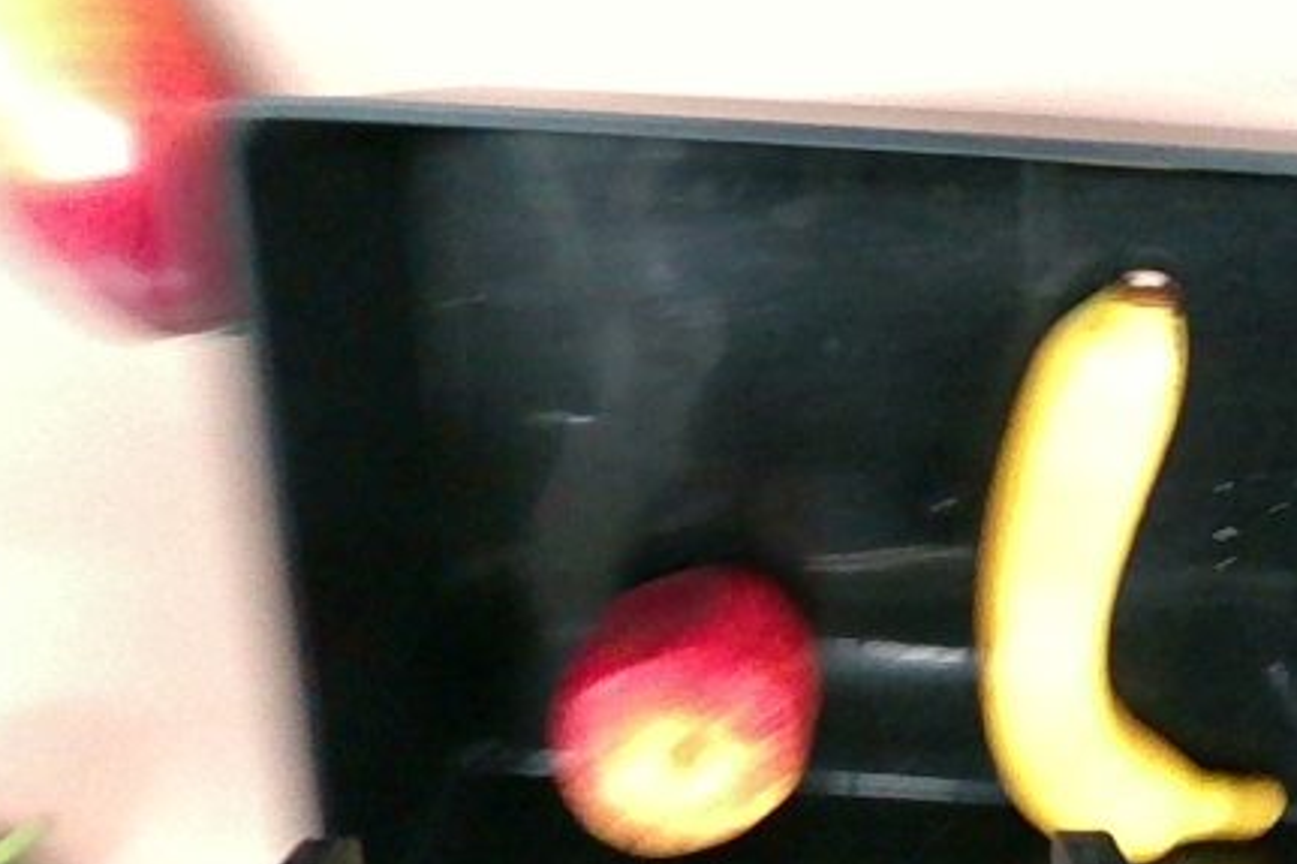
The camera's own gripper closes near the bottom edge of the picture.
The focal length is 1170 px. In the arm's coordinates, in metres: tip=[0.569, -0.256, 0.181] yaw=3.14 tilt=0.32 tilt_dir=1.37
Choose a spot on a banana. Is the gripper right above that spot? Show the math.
Banana: pixel (1084, 766)
Going straight down, the gripper lands at: (790, 383)
Error right in the image ≈ 0.087 m
Error up in the image ≈ -0.111 m
Image right, in the arm's axes = (cos(yaw), sin(yaw)) = (cos(3.14), sin(3.14)) = (-1.000, 0.002)
Image up, in the arm's axes = (-sin(yaw), cos(yaw)) = (-0.002, -1.000)
Move = error right · image right + error up · image up = 0.087 · (-1.000, 0.002) + (-0.111) · (-0.002, -1.000) = (-0.087, 0.111) m
Goal = tip + move = (0.569, -0.256) + (-0.087, 0.111) = (0.482, -0.145) m
Distance to move = √((-0.087)² + 0.111²) = 0.141 m
Lined up (within 0.02 m)? 0.141 ≥ 0.02, so no
